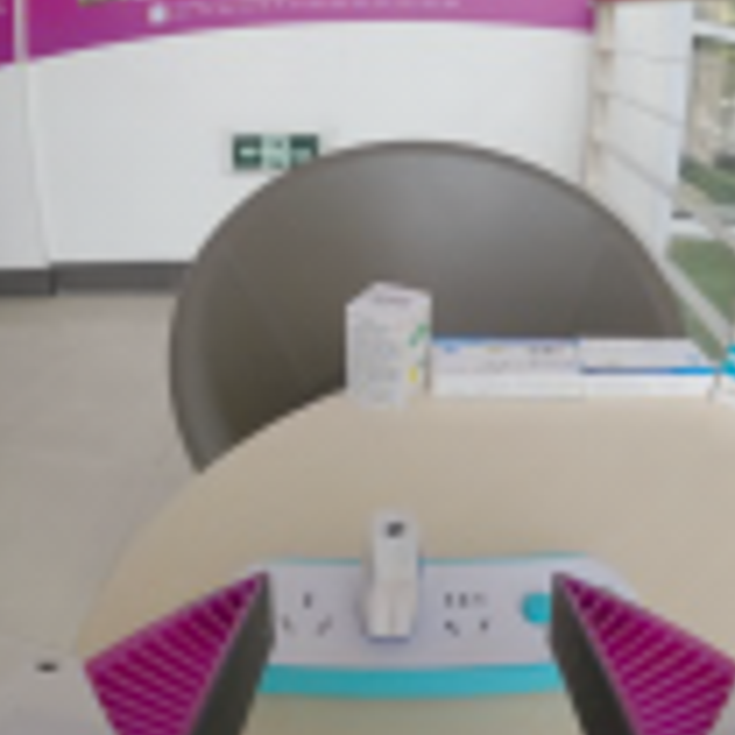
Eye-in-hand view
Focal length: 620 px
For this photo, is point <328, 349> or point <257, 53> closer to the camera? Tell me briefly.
It looks like point <328, 349> is nearer.
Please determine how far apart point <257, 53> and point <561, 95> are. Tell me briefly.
The distance is about 1.11 m.
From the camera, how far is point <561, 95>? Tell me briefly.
Point <561, 95> sits about 1.99 m away.
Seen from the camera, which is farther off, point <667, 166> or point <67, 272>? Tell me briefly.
Point <67, 272>, by depth.
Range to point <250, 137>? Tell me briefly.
The camera is 2.18 m from point <250, 137>.
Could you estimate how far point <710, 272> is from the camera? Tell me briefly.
Maybe 2.35 m.
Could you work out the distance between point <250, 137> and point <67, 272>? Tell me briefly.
Roughly 1.06 m.
